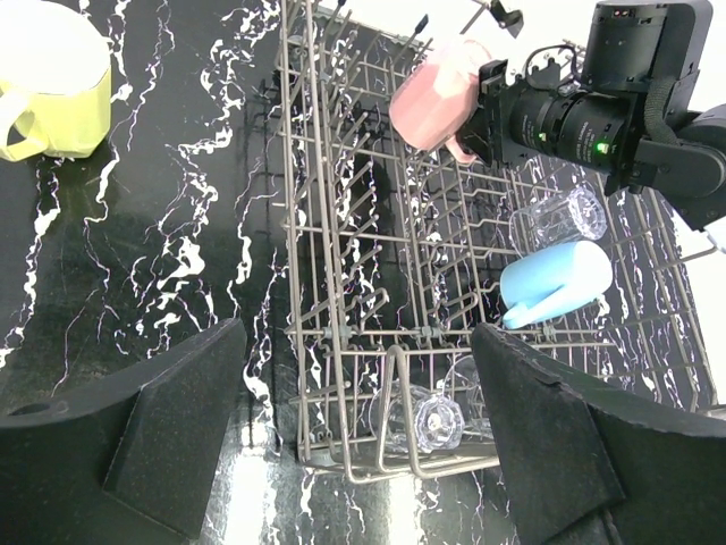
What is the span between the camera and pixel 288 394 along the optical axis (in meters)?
0.438

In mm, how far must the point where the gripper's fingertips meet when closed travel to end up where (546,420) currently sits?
70

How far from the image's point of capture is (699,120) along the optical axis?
0.292 meters

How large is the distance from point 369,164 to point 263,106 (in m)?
0.144

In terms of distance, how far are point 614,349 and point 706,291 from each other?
31.4 cm

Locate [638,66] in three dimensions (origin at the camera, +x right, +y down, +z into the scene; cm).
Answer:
(18.5, -14.2, 29.6)

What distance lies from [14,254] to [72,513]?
0.403 m

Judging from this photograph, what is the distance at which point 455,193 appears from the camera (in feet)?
2.043

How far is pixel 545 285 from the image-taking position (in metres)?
0.492

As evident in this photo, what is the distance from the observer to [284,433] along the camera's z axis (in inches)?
16.71

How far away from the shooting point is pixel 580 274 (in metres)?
0.464

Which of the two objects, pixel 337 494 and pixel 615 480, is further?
pixel 337 494

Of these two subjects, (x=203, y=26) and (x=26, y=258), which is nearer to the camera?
(x=26, y=258)

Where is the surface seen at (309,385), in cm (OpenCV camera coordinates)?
(-5.6, 11.0, 44.8)

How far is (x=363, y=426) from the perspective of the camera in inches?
18.19

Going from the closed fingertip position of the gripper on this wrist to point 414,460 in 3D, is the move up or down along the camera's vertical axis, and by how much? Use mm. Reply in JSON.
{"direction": "down", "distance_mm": 68}

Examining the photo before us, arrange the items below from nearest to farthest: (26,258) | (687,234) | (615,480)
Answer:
(615,480) < (26,258) < (687,234)

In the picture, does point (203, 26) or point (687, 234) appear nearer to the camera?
point (203, 26)

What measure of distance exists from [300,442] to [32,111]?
0.347 m

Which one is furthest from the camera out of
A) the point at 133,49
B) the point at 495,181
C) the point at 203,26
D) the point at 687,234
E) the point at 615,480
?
the point at 687,234

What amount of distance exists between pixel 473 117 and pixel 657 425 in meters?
0.415

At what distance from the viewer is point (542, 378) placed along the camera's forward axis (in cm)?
9.6

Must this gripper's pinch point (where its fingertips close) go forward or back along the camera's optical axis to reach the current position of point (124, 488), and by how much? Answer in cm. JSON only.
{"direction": "back", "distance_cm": 7.5}

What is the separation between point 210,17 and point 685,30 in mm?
495

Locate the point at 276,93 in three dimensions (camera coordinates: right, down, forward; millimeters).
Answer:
(-109, -225, 542)

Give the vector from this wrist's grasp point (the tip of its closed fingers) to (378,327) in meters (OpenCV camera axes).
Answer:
(0.017, 0.038, 0.355)

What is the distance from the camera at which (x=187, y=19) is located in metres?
0.520
